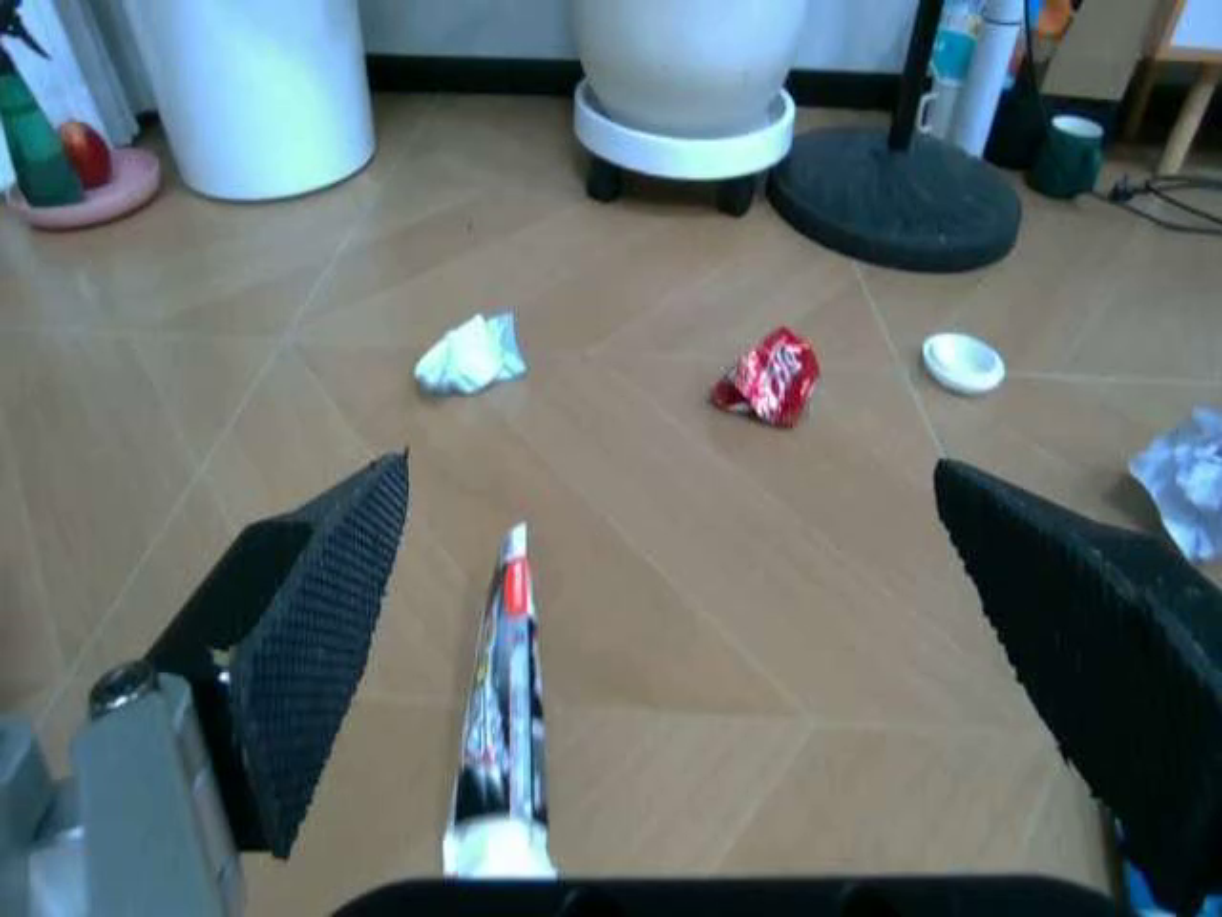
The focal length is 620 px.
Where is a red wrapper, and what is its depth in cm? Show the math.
Position in the image: (770, 383)
Endpoints: (737, 361), (809, 393)
Size in pixels = √((809 - 737)² + (393 - 361)²) = 79 px
Physical size ≈ 8.3 cm
Distance from the camera = focal length · physical size / size in pixels = 620 · 8.3 / 79 = 65.1 cm
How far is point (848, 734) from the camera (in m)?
0.478
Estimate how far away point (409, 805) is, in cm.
44.0
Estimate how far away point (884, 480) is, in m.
0.654
